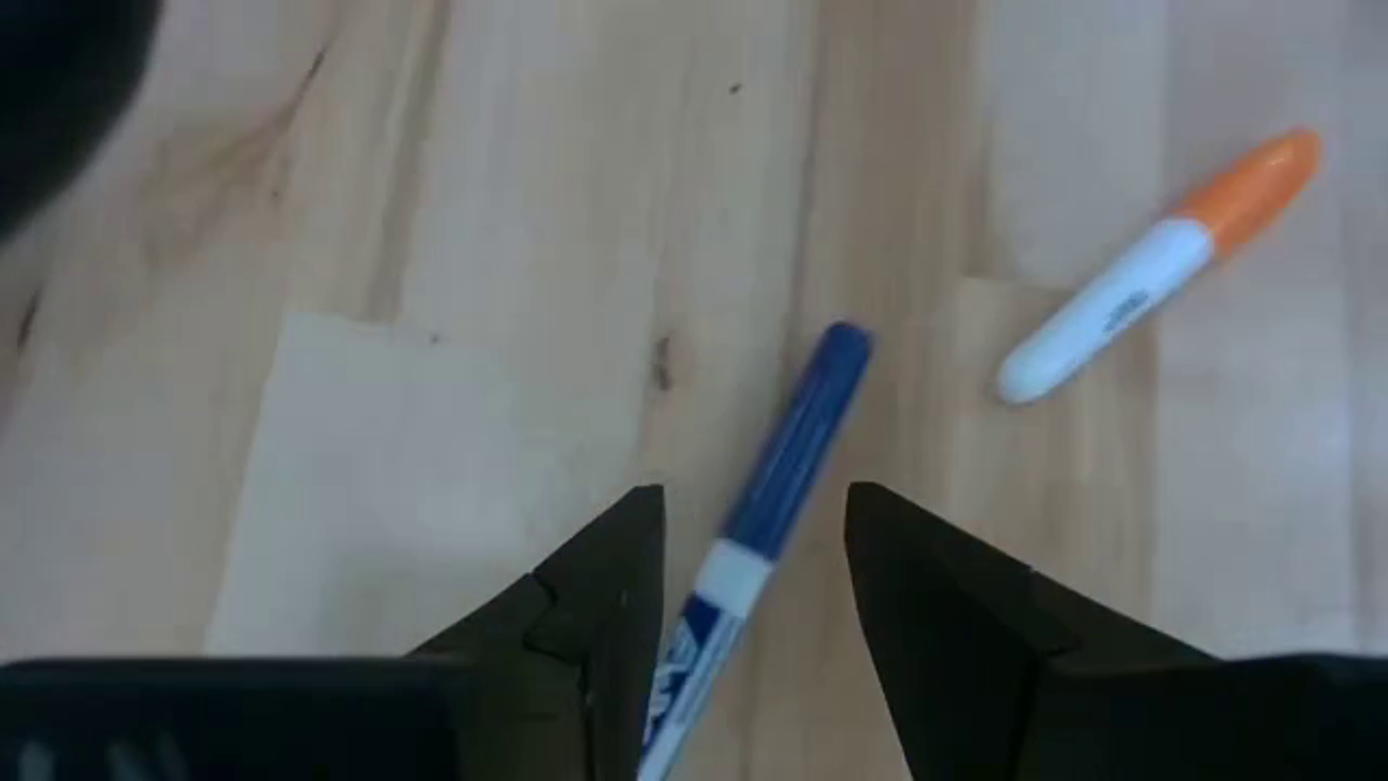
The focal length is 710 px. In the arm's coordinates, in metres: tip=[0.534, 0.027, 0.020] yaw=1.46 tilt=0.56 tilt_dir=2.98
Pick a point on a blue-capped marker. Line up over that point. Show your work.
Blue-capped marker: pixel (786, 452)
Where the gripper would land: (755, 522)
Gap right in the image ~ 0.006 m
Gap up in the image ~ 0.012 m
Image right, in the arm's axes = (cos(yaw), sin(yaw)) = (cos(1.46), sin(1.46)) = (0.111, 0.994)
Image up, in the arm's axes = (-sin(yaw), cos(yaw)) = (-0.994, 0.111)
Move = gap right * image right + gap up * image up = 0.006 * (0.111, 0.994) + 0.012 * (-0.994, 0.111) = (-0.011, 0.007) m
Target = tip + move = (0.534, 0.027) + (-0.011, 0.007) = (0.523, 0.034) m
Length of the move = sqrt((-0.011)**2 + 0.007**2) = 0.013 m
Lined up to begin with (within 0.02 m)? 0.013 < 0.02, so yes
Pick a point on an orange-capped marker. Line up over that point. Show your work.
Orange-capped marker: pixel (1148, 265)
Where the gripper would land: (755, 522)
Gap right in the image ~ 0.078 m
Gap up in the image ~ 0.048 m
Image right, in the arm's axes = (cos(yaw), sin(yaw)) = (cos(1.46), sin(1.46)) = (0.111, 0.994)
Image up, in the arm's axes = (-sin(yaw), cos(yaw)) = (-0.994, 0.111)
Move = gap right * image right + gap up * image up = 0.078 * (0.111, 0.994) + 0.048 * (-0.994, 0.111) = (-0.039, 0.083) m
Target = tip + move = (0.534, 0.027) + (-0.039, 0.083) = (0.495, 0.110) m
Length of the move = sqrt((-0.039)**2 + 0.083**2) = 0.092 m
Lined up to begin with (within 0.02 m)? 0.092 >= 0.02, so no
